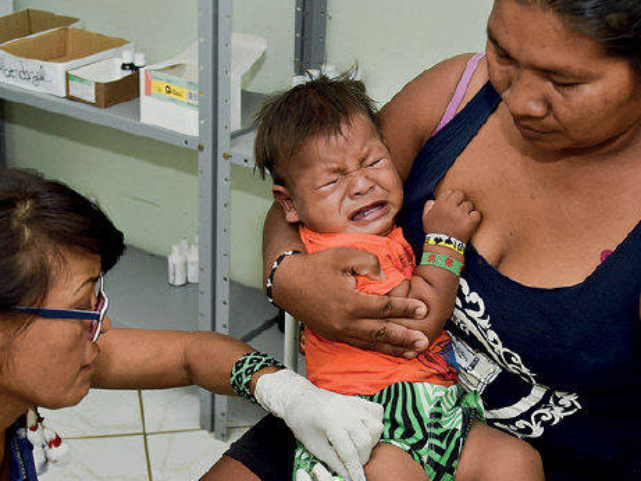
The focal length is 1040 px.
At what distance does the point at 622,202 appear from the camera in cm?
144

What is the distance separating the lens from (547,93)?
1.30 m

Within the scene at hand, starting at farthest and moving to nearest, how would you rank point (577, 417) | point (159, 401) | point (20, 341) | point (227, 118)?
1. point (159, 401)
2. point (227, 118)
3. point (577, 417)
4. point (20, 341)

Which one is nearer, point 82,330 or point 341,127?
point 82,330

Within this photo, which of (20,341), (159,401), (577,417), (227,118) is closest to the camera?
(20,341)

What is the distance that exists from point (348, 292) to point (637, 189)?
43 centimetres

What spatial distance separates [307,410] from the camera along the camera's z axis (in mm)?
1477

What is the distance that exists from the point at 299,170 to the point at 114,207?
185 cm

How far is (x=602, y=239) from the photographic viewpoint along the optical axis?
4.74 feet

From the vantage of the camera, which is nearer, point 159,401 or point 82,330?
point 82,330

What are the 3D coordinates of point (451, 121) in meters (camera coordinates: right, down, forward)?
(0.20, -0.19, 1.66)

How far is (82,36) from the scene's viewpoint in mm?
2995

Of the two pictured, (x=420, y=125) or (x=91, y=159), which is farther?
(x=91, y=159)

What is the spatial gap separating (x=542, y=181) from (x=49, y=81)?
166cm

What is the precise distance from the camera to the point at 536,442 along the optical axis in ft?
5.25

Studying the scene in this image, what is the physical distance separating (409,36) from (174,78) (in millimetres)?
595

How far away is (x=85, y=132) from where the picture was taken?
335 centimetres

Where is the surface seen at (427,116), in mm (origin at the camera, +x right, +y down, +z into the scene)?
(171, -200, 1702)

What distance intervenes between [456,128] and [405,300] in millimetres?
305

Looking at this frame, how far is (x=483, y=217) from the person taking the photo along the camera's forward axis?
159 cm

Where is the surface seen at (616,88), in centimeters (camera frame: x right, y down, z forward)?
(35, -18, 128)

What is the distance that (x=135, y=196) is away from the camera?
11.0 ft

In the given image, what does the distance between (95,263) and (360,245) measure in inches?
19.9
